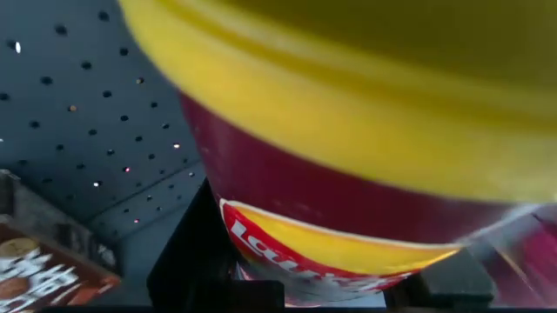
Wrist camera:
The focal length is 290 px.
Measured from the camera, the closer of pixel (46,92) and pixel (126,155) is pixel (46,92).
Between pixel (106,194) and pixel (23,103), the nearer to the camera turns out to be pixel (23,103).
Of pixel (143,269) and pixel (33,23), the one in front from the camera's view is pixel (33,23).
The z-distance from the camera to pixel (52,205) is 225 mm.
